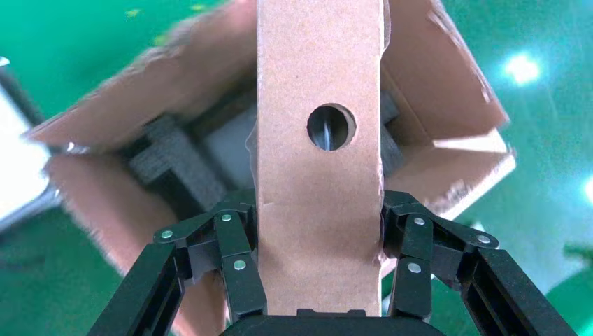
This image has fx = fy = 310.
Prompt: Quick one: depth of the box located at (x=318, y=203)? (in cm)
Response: 12.5

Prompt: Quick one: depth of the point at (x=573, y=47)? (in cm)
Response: 59.0

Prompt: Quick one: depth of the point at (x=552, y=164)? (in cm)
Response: 61.1

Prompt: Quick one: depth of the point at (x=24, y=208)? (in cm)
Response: 46.4

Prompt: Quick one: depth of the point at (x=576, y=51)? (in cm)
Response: 59.2

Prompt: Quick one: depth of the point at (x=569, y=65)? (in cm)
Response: 59.3

